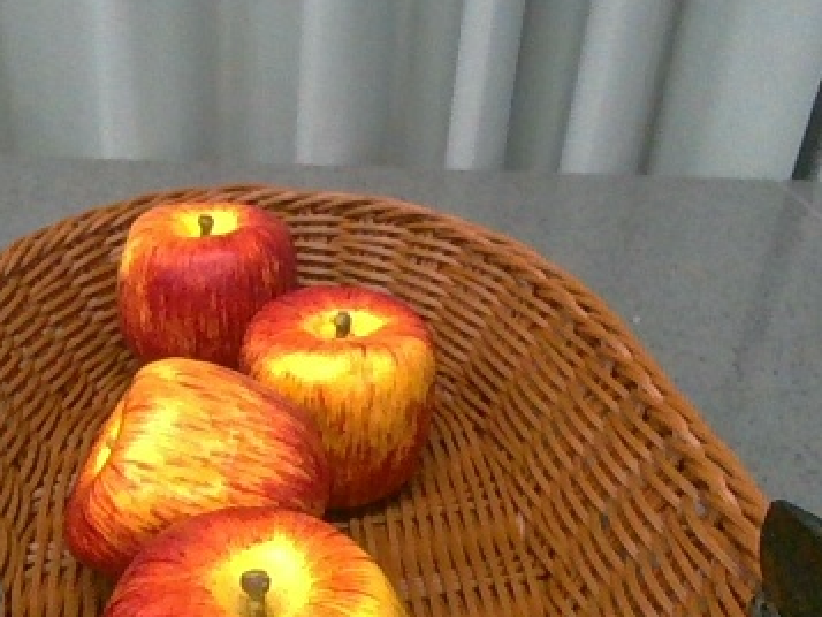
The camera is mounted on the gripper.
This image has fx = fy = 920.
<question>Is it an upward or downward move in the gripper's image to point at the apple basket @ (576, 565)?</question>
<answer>Down, in the image.</answer>
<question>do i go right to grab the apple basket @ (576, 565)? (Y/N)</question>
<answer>Y.</answer>
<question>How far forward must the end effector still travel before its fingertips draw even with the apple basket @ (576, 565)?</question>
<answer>I'd say 12.5 centimeters.</answer>
